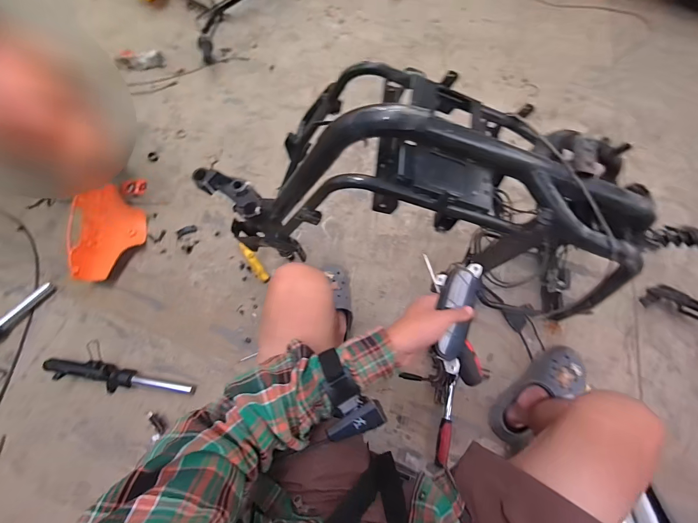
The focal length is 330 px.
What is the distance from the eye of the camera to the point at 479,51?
4.271 ft

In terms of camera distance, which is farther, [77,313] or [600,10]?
[600,10]

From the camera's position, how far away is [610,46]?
1.29m

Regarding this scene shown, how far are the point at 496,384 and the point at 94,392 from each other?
0.97 meters

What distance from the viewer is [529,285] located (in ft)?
3.03

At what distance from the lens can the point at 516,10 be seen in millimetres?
1381

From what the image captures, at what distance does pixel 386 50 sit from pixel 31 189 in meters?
1.31

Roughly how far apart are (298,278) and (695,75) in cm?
181.0

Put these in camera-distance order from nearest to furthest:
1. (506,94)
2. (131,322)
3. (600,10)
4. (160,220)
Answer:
(131,322) < (160,220) < (506,94) < (600,10)

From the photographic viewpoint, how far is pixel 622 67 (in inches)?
49.68

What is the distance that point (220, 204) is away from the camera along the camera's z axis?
99.2 centimetres

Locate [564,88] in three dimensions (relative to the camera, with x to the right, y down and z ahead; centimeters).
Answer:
(80.1, -64.3, 122.3)

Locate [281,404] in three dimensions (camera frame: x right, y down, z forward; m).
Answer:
(-0.073, 0.156, 0.359)

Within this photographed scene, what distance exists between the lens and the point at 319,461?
43.2 cm

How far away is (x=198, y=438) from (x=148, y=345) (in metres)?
0.64

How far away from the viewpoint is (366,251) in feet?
3.16

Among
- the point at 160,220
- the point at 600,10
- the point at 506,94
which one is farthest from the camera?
the point at 600,10

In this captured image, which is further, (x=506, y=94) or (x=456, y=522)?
(x=506, y=94)

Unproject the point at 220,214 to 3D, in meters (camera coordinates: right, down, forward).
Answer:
(-0.384, -0.142, 0.985)

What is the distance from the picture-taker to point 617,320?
917 millimetres

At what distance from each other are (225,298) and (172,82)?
817 millimetres

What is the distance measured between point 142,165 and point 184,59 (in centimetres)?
51.3

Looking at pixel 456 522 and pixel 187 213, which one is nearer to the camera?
pixel 456 522
